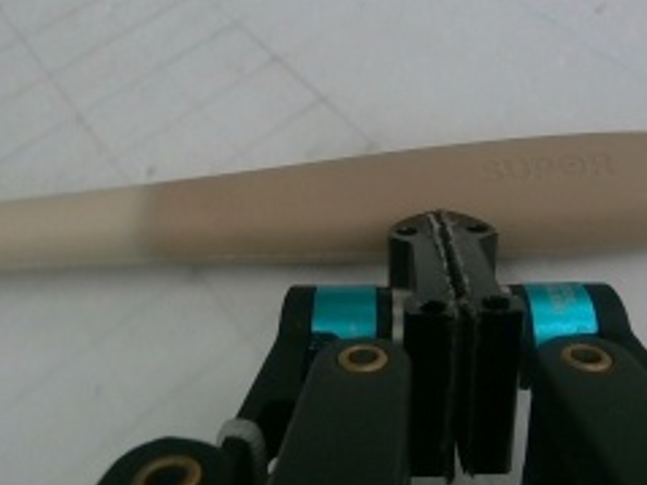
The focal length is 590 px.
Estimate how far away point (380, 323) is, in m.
0.074
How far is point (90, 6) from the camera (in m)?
0.166
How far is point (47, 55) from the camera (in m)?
0.157
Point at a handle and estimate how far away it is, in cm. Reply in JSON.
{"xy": [596, 191], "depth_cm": 9.2}
